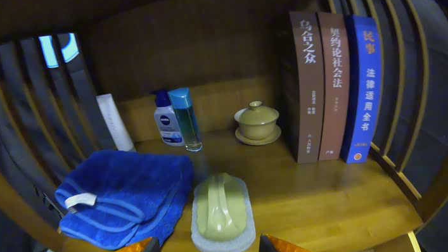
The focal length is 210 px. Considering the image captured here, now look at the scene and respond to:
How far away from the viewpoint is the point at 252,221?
20.9 centimetres

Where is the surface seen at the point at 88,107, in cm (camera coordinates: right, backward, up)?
(-27.8, -36.6, 5.7)

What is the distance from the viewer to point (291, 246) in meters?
0.106

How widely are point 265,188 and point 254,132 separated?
0.127 m

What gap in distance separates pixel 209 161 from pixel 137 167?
0.140m

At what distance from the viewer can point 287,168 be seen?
32.2 centimetres

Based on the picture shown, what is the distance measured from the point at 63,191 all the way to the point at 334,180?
0.407 meters

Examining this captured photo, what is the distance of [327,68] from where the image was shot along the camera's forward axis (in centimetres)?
24.5

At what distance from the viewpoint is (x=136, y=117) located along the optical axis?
0.471m

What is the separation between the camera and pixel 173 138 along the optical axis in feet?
1.434

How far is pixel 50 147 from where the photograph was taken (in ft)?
0.812

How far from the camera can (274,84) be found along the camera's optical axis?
1.399 feet

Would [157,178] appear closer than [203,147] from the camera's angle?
Yes

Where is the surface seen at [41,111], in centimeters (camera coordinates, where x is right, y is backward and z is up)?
(-28.5, -23.6, 4.5)

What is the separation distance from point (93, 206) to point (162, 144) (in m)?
0.260

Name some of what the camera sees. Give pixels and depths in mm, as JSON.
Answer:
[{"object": "reddish book", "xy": [335, 88], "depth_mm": 258}, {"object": "blue book", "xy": [363, 90], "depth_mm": 237}, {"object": "dark brown book", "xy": [306, 88], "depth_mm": 262}, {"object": "scrub brush", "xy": [223, 213], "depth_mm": 198}]

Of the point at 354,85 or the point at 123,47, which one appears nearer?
the point at 354,85

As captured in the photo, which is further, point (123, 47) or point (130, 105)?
point (130, 105)
